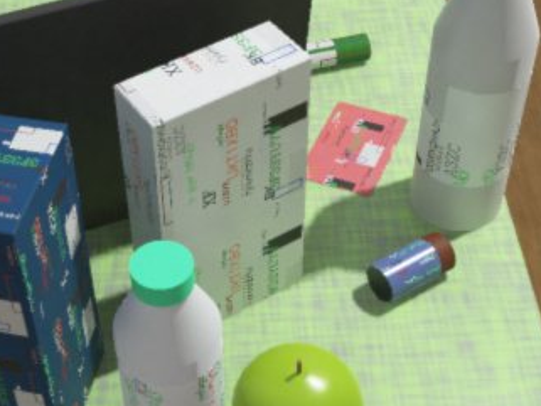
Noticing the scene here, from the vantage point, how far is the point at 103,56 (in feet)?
1.97

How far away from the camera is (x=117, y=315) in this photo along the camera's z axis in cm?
53.3

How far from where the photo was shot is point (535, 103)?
219.4 centimetres

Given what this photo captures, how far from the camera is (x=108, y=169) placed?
0.68 metres

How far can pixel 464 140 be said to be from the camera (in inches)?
26.29

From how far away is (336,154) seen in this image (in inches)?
30.41

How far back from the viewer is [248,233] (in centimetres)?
62.8

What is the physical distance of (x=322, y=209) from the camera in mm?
735

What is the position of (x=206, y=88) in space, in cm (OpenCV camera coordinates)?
(-3.2, -5.7, 54.8)

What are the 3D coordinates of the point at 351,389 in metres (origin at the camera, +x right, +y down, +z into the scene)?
(0.041, 0.096, 0.570)

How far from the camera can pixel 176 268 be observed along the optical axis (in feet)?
1.65

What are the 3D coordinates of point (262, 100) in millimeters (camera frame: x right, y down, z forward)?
(-4, -53, 564)
